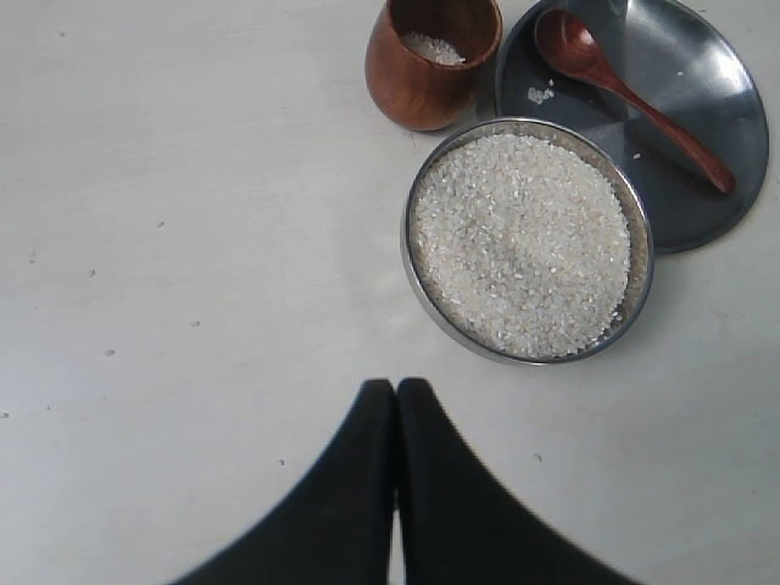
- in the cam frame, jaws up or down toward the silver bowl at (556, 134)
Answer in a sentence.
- The answer is up.
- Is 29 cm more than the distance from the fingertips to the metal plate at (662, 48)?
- No.
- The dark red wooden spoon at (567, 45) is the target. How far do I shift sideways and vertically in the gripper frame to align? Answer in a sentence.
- The gripper should go 12 cm right and 7 cm up.
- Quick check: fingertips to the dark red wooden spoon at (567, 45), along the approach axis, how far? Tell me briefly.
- 35 cm forward.
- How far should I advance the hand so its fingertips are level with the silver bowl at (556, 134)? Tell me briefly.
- Approximately 25 cm.
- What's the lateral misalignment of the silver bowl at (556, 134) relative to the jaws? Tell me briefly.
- For the silver bowl at (556, 134): 9 cm right.
